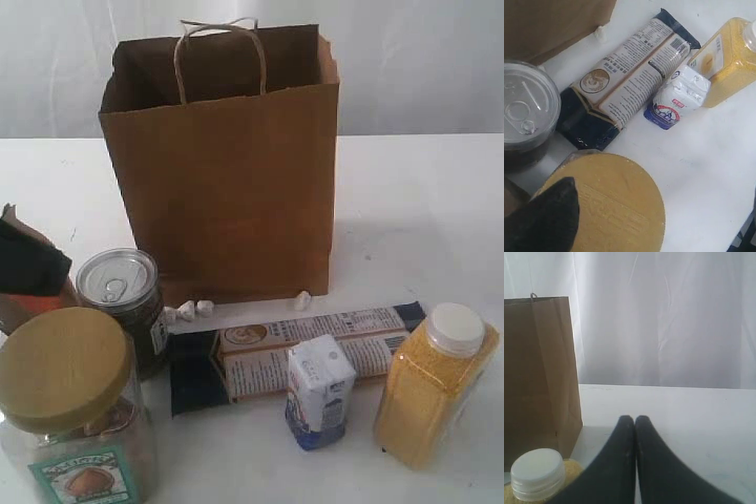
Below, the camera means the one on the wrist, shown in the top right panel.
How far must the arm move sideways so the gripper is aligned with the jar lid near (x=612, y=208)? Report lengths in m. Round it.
left: 0.04 meters
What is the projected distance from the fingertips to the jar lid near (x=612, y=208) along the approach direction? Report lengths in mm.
60 millimeters
